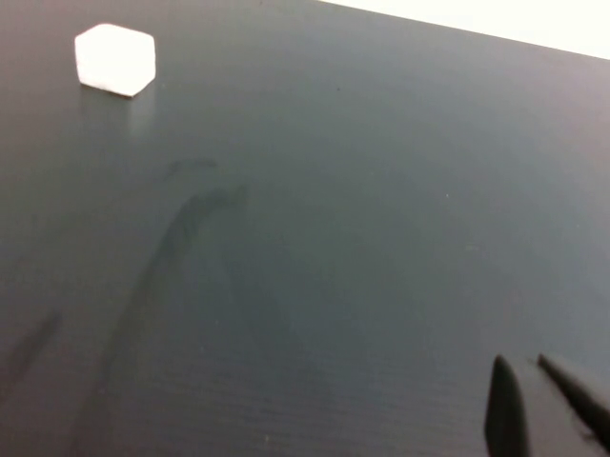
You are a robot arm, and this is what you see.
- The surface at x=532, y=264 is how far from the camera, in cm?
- 28.3 cm or so.
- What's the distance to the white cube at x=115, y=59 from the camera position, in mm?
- The camera is 321 mm from the white cube at x=115, y=59.
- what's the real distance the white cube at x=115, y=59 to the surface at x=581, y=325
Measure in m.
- They're about 0.272 m apart.
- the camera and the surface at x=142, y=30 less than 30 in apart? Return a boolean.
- True
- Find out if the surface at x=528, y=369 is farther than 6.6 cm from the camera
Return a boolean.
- True
